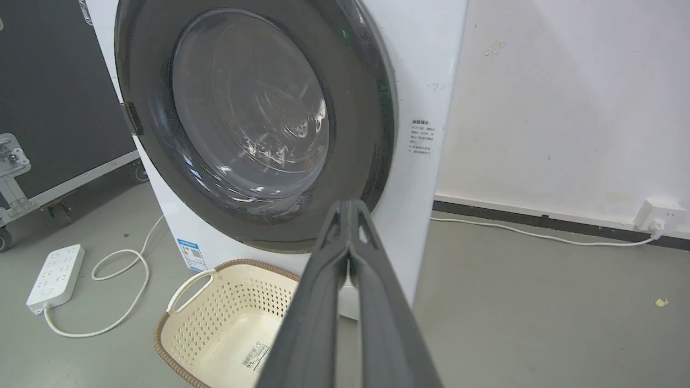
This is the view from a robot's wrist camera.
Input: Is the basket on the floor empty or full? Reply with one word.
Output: Empty
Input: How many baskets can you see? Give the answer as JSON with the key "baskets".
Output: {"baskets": 1}
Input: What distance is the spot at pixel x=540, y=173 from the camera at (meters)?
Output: It's 0.826 meters away.
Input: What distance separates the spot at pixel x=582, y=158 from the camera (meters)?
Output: I'd estimate 0.769 meters.
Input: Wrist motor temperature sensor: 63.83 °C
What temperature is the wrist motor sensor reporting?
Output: The wrist motor sensor reports 63.83 °C.
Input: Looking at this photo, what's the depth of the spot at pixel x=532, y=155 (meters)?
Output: Maybe 0.808 meters.
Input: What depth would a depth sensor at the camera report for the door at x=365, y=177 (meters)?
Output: Roughly 0.368 meters from the viewpoint.
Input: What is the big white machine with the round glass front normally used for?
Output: Washing clothes
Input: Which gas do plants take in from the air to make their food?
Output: Carbon dioxide
